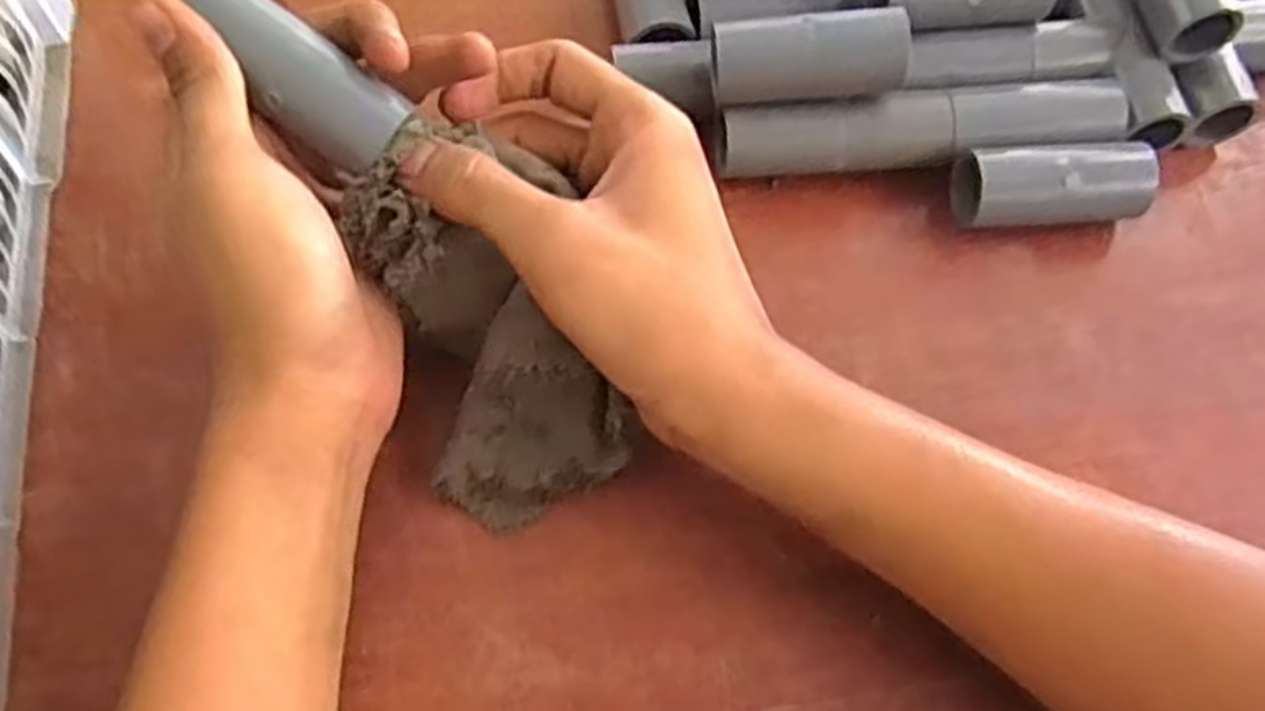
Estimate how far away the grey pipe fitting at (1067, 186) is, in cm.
37.3
